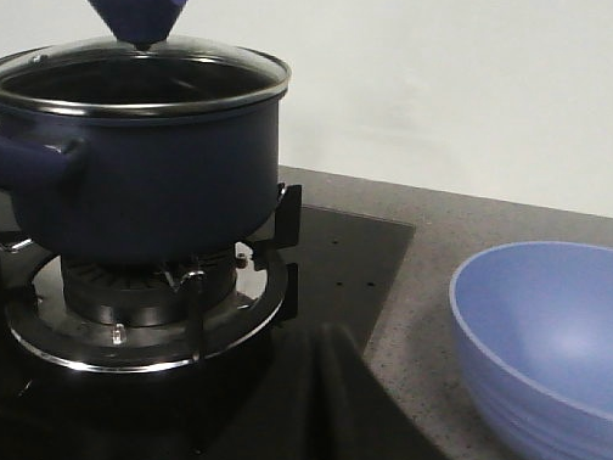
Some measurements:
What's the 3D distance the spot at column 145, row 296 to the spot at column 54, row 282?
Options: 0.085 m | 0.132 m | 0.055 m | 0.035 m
0.085 m

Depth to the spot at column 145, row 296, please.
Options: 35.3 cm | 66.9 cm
35.3 cm

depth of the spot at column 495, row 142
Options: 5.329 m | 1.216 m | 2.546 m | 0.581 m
0.581 m

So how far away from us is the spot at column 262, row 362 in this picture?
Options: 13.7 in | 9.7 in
13.7 in

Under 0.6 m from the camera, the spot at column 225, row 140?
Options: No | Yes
Yes

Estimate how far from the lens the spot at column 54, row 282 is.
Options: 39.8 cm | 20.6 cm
39.8 cm

